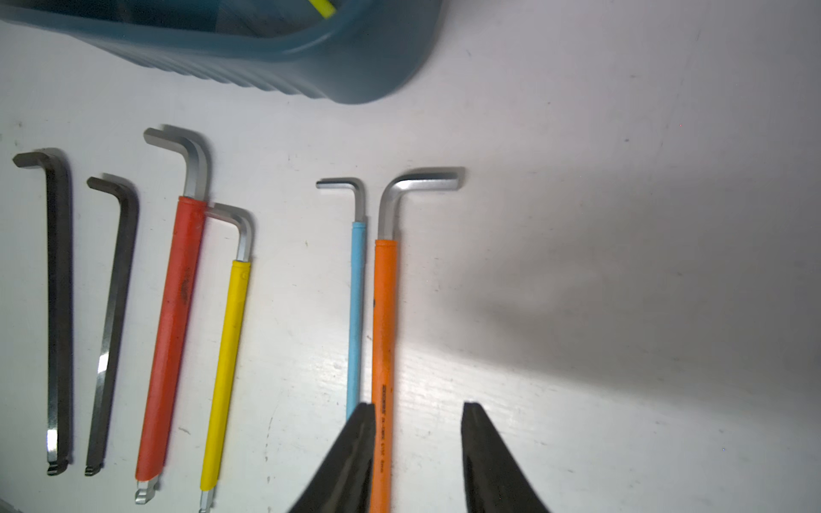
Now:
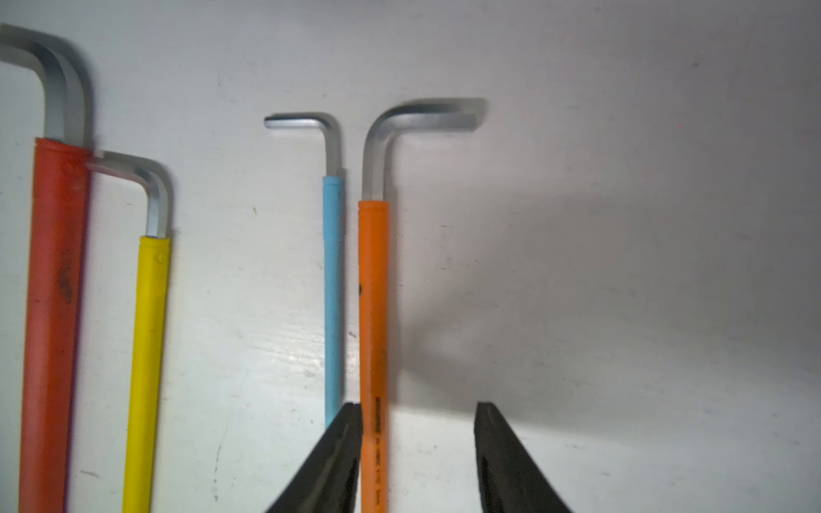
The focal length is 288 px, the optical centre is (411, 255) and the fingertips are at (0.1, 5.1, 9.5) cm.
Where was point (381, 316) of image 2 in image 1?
[388, 324]
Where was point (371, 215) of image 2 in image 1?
[384, 250]
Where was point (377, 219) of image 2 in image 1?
[388, 253]
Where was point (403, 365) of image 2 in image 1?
[405, 364]
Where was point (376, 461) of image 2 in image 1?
[381, 436]
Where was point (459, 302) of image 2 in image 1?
[448, 316]
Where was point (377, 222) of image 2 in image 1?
[388, 254]
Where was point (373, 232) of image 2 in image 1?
[385, 261]
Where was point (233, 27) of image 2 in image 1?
[300, 122]
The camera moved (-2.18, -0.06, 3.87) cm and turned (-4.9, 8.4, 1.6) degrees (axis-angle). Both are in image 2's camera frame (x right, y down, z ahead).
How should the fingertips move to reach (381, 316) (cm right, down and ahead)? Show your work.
Match in image 1: (388, 324)
Lens distortion: small
With the camera's turn undone = (388, 324) rotated by (4.9, -8.4, -1.6) degrees = (347, 301)
Disparity in x = 347 − 381 = -34 px
Pixels from centre = 347 − 411 = -64 px
Depth = (focal length × move right − pixels from centre × move ahead) / disparity = (288 × (-2.18) − (-64) × 3.87) / (-34) = (-627.84 − (-247.68)) / (-34) = -380.16 / (-34) = 11.2 cm
Right of the camera ≈ -1.2 cm
Down from the camera ≈ 2.2 cm
Offset = (right, down, depth) − fingertips = (-1.2, 2.2, 11.2) − (0.1, 5.1, 9.5) = (-1.3, -2.9, 1.7) cm
If I closed now, would that point be between the fingertips? no
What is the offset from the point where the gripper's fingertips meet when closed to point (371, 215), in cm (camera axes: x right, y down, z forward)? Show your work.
Match in image 1: (384, 250)
Lens distortion: small
With the camera's turn undone = (384, 250) rotated by (4.9, -8.4, -1.6) degrees = (340, 226)
Disparity in x = 340 − 371 = -31 px
Pixels from centre = 340 − 411 = -71 px
Depth = (focal length × move right − pixels from centre × move ahead) / disparity = (288 × (-2.18) − (-71) × 3.87) / (-31) = (-627.84 − (-274.77)) / (-31) = -353.07 / (-31) = 11.4 cm
Right of the camera = (x − centre x) × depth / focal length = (371 − 411) × 11.4 / 288 = -1.6 cm
Down from the camera = (y − centre y) × depth / focal length = (215 − 255) × 11.4 / 288 = -1.6 cm
Offset = (right, down, depth) − fingertips = (-1.6, -1.6, 11.4) − (0.1, 5.1, 9.5) = (-1.7, -6.7, 1.9) cm
If I closed now, would that point be between the fingertips? no
